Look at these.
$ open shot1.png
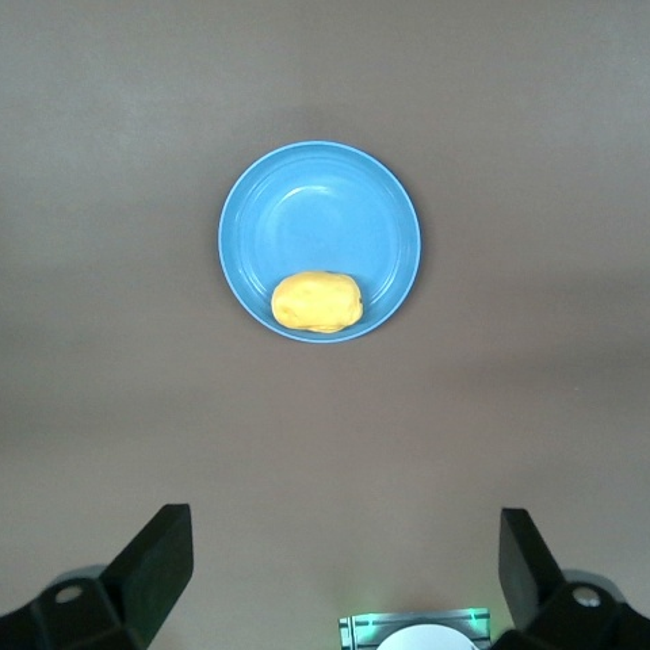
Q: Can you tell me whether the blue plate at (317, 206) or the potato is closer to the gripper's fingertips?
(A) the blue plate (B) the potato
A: B
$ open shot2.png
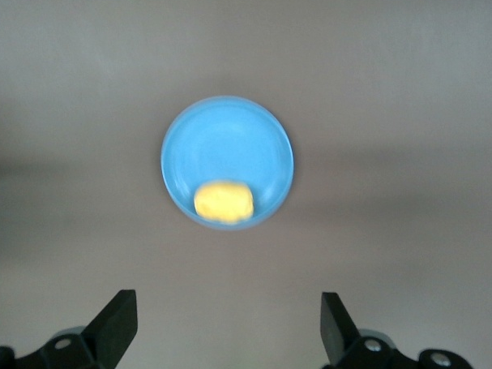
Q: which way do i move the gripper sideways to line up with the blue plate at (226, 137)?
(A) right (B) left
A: B
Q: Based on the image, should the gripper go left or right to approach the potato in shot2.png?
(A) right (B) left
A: B
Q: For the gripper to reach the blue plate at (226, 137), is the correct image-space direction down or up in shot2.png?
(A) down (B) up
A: B
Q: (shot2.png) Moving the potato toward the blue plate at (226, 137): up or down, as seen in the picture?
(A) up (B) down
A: A
